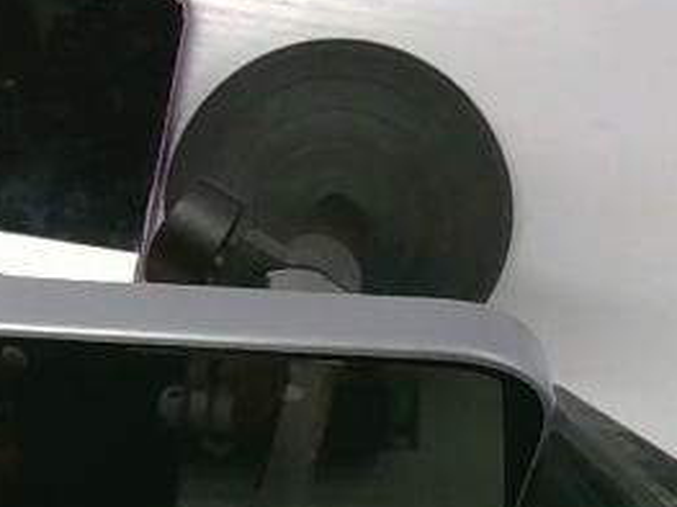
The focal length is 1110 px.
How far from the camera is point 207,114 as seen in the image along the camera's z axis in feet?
1.181

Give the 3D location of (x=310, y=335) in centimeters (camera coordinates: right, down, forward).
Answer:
(-0.3, 0.8, 11.0)

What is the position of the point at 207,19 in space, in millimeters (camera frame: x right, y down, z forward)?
(-43, -76, 360)

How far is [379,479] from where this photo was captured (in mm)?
122

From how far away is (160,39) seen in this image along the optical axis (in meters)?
0.355

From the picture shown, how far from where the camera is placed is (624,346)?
381 mm

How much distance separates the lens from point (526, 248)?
1.230ft

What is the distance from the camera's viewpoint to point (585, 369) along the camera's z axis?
383mm

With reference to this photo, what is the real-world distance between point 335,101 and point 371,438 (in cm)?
25.1

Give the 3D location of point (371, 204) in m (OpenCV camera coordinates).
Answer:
(0.010, -0.016, 0.361)

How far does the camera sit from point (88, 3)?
35.3cm

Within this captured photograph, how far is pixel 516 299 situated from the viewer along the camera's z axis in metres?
0.378

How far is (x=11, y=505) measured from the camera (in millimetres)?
124
